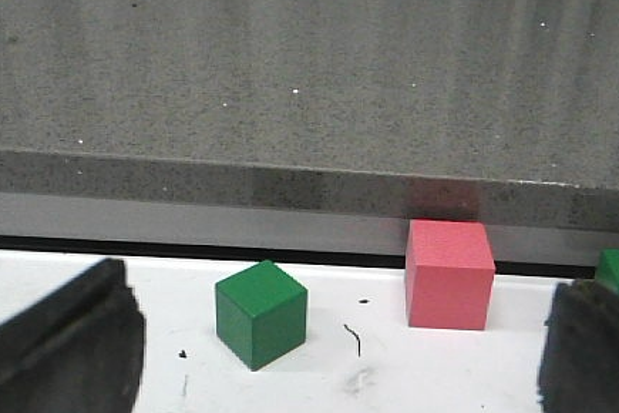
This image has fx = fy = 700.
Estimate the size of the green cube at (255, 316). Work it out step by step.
True size ≈ 7.6 cm
Endpoints: (218, 335), (306, 291)
Size in pixels = sqrt((306 - 218)^2 + (335 - 291)^2) = 98 px
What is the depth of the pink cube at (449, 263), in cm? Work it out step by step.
True size ≈ 8.2 cm
Endpoints: (446, 328), (452, 223)
Size in pixels = sqrt((452 - 446)^2 + (328 - 223)^2) = 105 px
Depth = focal length * true size / size in pixels = 700 * 8.2 / 105 = 54.7 cm
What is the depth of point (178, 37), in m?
0.812
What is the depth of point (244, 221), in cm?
59.3
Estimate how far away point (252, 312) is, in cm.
47.9
